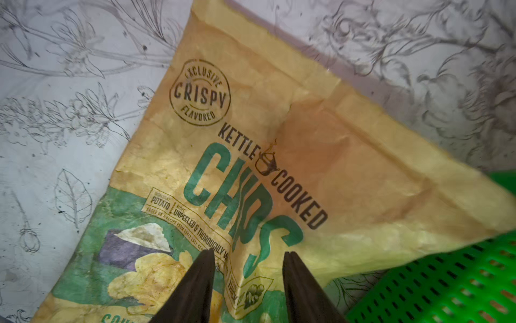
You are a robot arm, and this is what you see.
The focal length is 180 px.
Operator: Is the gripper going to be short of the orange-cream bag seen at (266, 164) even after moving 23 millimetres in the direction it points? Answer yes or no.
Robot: yes
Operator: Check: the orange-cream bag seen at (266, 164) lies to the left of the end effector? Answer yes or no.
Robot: no
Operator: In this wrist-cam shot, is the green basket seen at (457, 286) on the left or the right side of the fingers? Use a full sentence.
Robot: To bring the tool in line with the green basket seen at (457, 286), nudge it right.
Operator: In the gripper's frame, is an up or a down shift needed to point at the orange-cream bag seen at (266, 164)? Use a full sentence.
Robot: For pointing at the orange-cream bag seen at (266, 164), the required vertical shift in gripper coordinates is up.
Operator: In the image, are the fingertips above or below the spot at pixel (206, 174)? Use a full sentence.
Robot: In the image, the fingertips are below the spot at pixel (206, 174).
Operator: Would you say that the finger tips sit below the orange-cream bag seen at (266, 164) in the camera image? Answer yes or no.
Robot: Yes.
